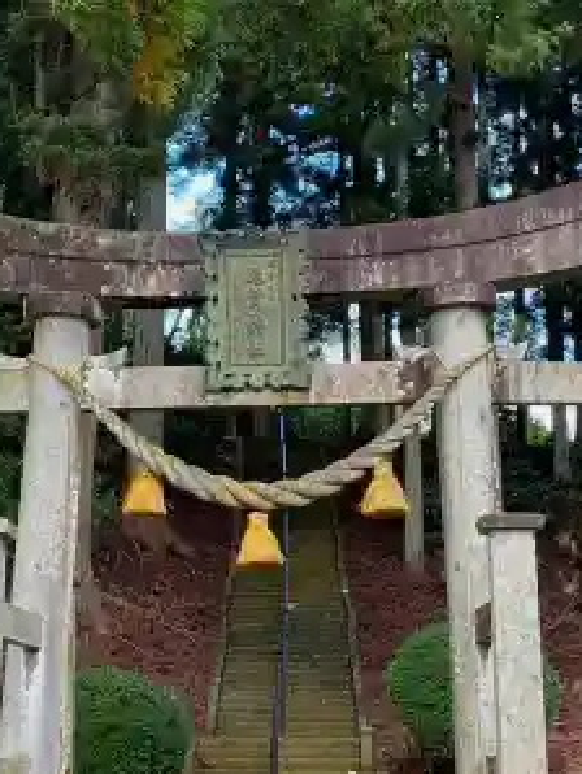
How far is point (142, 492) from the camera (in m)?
7.840
